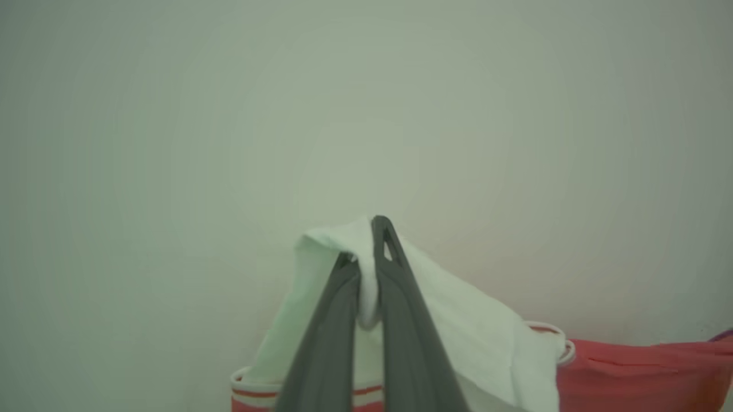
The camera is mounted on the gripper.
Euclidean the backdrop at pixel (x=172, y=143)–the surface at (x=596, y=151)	42.1 centimeters
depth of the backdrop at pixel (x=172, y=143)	15.4 centimeters
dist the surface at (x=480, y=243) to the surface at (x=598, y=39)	25.5 centimeters
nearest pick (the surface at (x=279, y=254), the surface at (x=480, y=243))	The surface at (x=279, y=254)
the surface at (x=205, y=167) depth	16.1 centimeters
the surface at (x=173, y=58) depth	14.5 centimeters
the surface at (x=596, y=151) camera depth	32.0 centimeters
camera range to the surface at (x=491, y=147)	24.7 centimeters
